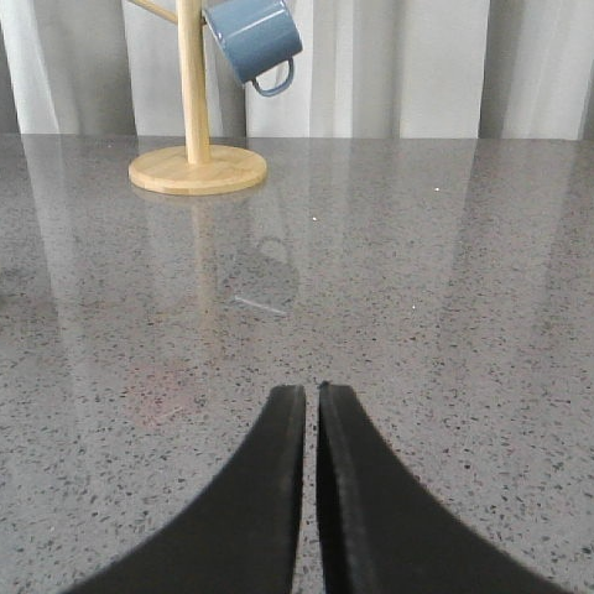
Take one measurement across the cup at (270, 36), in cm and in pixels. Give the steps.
Real size ≈ 6.7 cm
Edges: (227, 58), (294, 25)
Size in pixels = √((294 - 227)² + (58 - 25)²) = 75 px
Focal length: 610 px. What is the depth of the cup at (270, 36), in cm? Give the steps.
Depth = focal length · real size / size in pixels = 610 · 6.7 / 75 = 54.5 cm
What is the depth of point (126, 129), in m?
0.768
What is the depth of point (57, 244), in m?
0.441
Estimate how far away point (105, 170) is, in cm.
60.5
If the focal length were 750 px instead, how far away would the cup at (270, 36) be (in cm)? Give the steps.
Depth = focal length · real size / size in pixels = 750 · 6.7 / 75 = 67.0 cm
